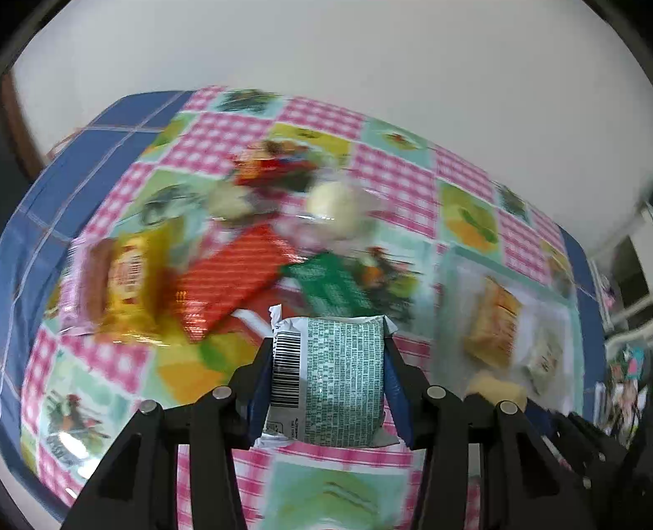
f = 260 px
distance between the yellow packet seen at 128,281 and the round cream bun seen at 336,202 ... 192 millimeters
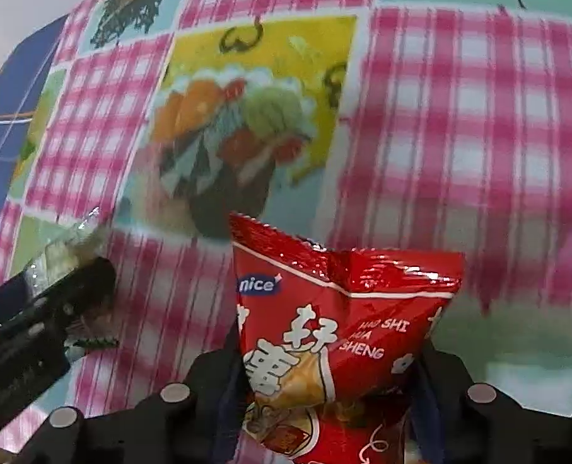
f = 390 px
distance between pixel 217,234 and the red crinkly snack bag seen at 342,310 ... 90 millimeters
